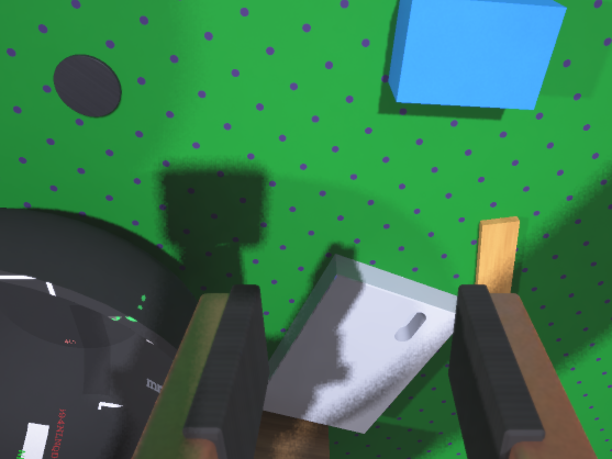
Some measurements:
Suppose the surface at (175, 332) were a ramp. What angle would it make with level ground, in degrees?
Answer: 89 degrees.
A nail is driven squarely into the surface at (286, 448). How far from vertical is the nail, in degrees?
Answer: 90 degrees.
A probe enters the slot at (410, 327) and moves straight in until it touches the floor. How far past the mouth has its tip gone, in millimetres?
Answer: 9 millimetres.
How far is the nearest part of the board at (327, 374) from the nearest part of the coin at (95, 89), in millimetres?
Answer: 101 millimetres.
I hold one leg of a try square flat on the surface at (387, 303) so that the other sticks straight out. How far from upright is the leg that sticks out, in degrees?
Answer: 0 degrees.
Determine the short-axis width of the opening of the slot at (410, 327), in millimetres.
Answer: 8 millimetres.
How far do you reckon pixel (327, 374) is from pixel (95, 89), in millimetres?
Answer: 158 millimetres.
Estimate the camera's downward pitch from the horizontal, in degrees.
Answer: 54 degrees.
